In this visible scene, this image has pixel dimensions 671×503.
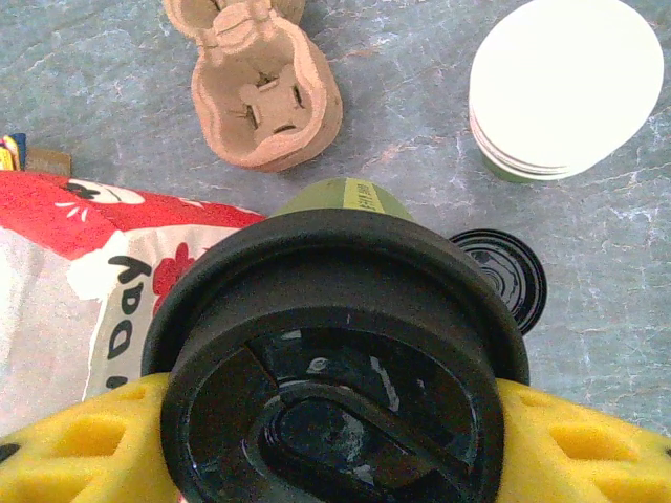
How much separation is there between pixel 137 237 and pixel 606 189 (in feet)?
1.112

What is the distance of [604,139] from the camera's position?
200 mm

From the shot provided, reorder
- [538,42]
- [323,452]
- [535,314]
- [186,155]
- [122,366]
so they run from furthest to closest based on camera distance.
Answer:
1. [186,155]
2. [535,314]
3. [538,42]
4. [122,366]
5. [323,452]

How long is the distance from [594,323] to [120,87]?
531mm

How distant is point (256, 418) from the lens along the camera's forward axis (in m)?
0.083

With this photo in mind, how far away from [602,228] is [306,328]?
33.6 centimetres

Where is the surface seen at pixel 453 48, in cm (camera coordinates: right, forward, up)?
(10.0, 35.8, 17.6)

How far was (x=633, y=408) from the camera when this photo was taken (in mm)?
320

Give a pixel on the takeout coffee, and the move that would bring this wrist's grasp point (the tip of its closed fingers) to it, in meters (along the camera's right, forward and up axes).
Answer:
[336, 367], offset (-0.001, -0.012, 0.012)

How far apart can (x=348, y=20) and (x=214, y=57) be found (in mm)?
136

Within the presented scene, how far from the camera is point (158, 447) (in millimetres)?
77

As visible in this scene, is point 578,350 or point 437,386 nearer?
point 437,386

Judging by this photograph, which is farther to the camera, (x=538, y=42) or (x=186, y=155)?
(x=186, y=155)

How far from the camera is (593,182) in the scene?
0.328 metres

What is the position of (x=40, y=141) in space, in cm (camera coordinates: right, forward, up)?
(-36.3, 49.1, 12.9)

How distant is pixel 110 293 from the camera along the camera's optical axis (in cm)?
15.1

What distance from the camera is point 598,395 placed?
32.7 centimetres

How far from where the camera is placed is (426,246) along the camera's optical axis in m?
0.079
